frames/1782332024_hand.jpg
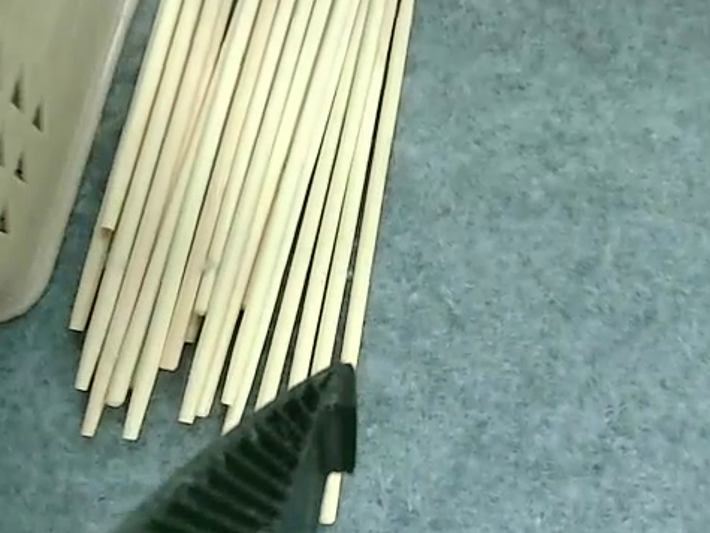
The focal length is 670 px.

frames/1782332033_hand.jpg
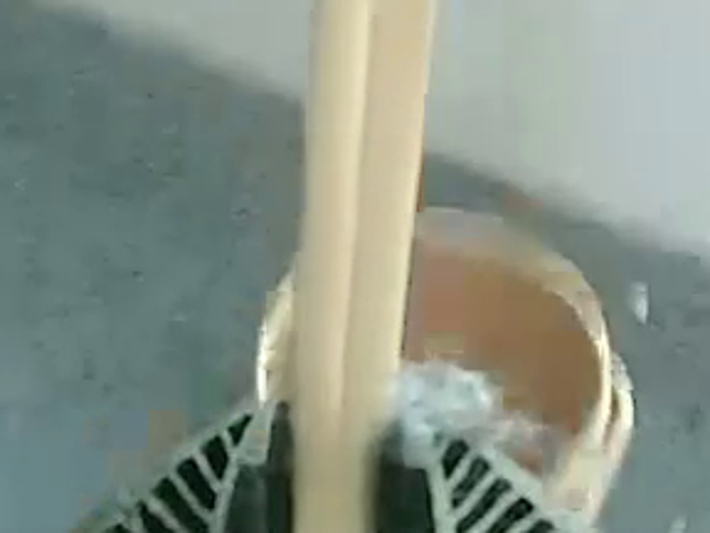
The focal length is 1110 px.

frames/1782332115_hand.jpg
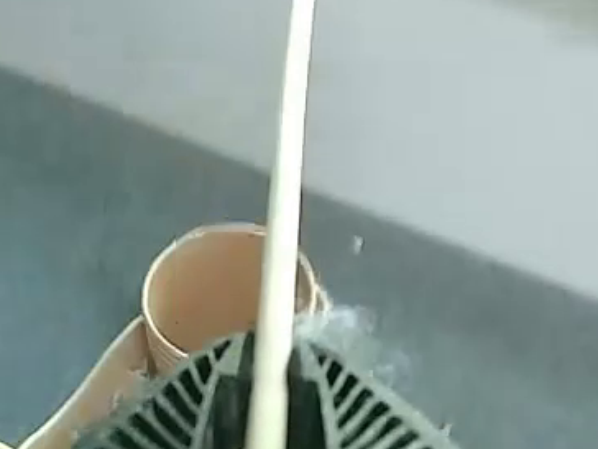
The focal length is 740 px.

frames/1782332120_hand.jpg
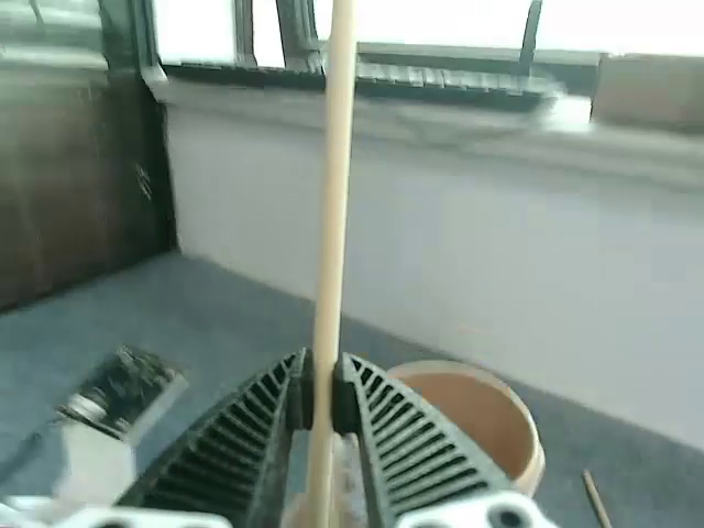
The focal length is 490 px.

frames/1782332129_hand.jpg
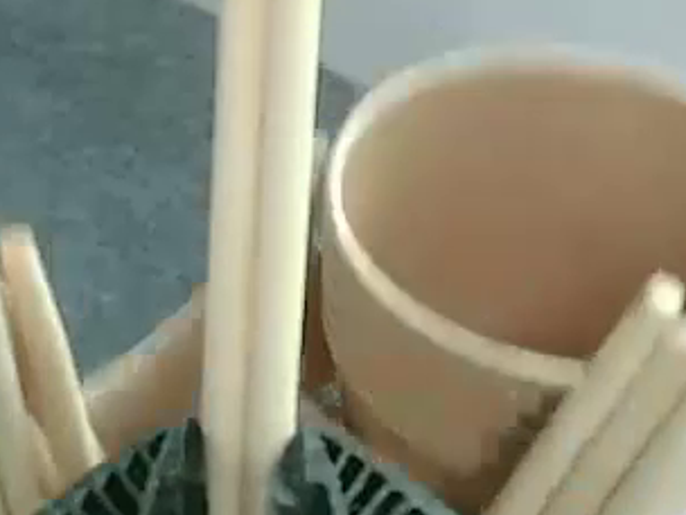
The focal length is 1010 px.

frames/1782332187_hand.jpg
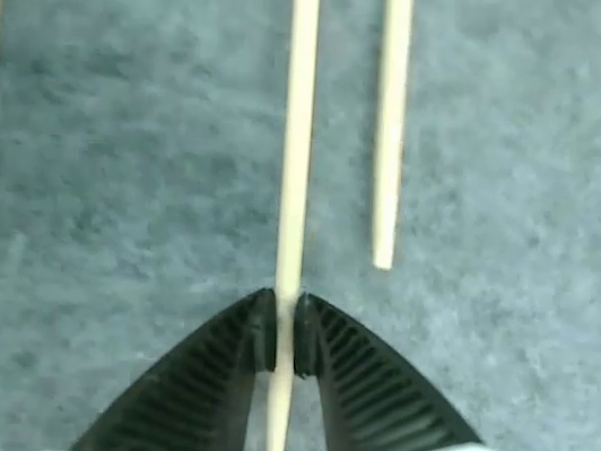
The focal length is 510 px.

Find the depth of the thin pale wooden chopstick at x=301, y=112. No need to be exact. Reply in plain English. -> The estimated depth of the thin pale wooden chopstick at x=301, y=112 from the camera is 0.14 meters.
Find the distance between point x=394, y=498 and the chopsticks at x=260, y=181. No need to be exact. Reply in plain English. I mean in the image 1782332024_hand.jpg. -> The actual distance between point x=394, y=498 and the chopsticks at x=260, y=181 is close to 0.11 meters.
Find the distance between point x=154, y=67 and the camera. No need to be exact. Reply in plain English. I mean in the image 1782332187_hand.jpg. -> Relative to the camera, point x=154, y=67 sits at a depth of 0.14 meters.
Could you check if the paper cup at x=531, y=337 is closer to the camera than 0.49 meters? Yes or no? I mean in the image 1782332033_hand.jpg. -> Yes.
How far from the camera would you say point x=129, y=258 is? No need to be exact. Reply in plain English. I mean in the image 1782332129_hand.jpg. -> In camera coordinates, point x=129, y=258 has a depth of 0.42 meters.
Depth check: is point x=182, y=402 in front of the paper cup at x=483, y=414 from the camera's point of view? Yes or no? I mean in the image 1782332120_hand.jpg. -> No.
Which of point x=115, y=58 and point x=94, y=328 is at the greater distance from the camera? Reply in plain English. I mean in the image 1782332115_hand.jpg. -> Ranking point x=115, y=58 and point x=94, y=328 by depth, the farther comes out as point x=115, y=58.
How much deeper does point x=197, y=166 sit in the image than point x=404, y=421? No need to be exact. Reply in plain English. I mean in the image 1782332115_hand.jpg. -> The front-to-back separation from point x=404, y=421 back to point x=197, y=166 is 0.57 meters.
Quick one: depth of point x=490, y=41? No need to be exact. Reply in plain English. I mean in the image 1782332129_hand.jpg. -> The camera is separated from point x=490, y=41 by 0.47 meters.
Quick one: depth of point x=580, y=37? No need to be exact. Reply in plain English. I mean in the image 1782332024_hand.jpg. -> The camera is separated from point x=580, y=37 by 0.26 meters.
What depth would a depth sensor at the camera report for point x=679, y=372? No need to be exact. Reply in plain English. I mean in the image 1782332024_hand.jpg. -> From the lens, point x=679, y=372 is about 0.23 meters away.
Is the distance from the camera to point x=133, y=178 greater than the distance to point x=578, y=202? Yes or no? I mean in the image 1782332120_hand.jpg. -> Yes.
